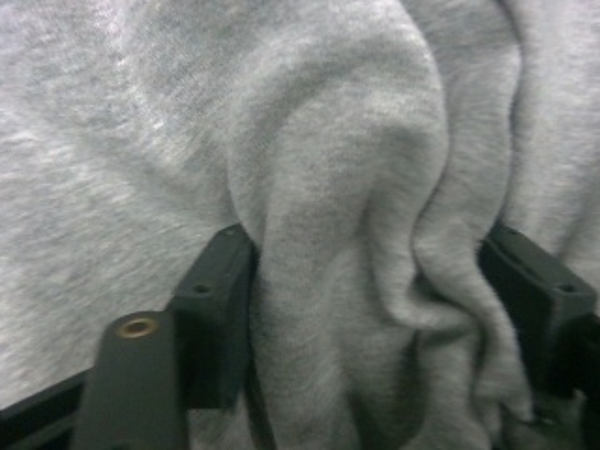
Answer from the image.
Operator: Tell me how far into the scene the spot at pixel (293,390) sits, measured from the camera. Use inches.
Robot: 3.5
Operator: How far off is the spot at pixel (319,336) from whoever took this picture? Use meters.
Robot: 0.088
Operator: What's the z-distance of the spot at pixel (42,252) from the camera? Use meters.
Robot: 0.097
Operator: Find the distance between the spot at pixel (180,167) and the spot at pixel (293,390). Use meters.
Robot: 0.057
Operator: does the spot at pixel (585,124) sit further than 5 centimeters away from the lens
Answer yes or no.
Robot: Yes
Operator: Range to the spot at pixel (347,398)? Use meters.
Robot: 0.091
